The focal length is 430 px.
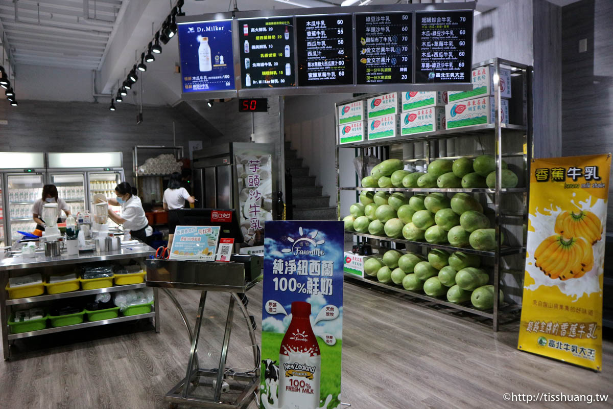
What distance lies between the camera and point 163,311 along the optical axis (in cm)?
496

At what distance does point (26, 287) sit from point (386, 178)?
3873 millimetres

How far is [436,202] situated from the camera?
4.67 metres

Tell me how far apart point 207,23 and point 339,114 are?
2914mm

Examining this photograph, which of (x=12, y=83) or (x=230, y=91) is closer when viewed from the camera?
(x=230, y=91)

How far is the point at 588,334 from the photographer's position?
3.20 meters

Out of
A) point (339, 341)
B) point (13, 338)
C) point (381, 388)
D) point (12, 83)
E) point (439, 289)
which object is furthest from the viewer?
point (12, 83)

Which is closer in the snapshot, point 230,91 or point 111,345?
point 230,91

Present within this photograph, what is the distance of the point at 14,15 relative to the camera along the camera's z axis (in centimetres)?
611

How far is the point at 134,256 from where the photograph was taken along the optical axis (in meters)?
4.22

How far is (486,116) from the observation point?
401 cm

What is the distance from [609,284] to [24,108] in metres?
10.0

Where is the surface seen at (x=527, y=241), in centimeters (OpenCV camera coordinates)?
(186, 31, 365)

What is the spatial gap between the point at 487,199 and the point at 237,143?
436 cm

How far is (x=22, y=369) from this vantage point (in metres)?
3.48

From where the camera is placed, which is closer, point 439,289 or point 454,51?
point 454,51

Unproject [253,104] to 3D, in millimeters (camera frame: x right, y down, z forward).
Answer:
(-866, -1636, 7094)

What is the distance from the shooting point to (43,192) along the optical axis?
20.8ft

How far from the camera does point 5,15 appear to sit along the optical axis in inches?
239

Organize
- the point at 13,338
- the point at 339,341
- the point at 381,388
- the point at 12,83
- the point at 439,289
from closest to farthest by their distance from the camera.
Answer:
1. the point at 339,341
2. the point at 381,388
3. the point at 13,338
4. the point at 439,289
5. the point at 12,83

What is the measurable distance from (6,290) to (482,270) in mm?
4462

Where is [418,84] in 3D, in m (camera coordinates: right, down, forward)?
(0.83, -0.89, 3.21)

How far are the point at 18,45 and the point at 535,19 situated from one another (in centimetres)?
802
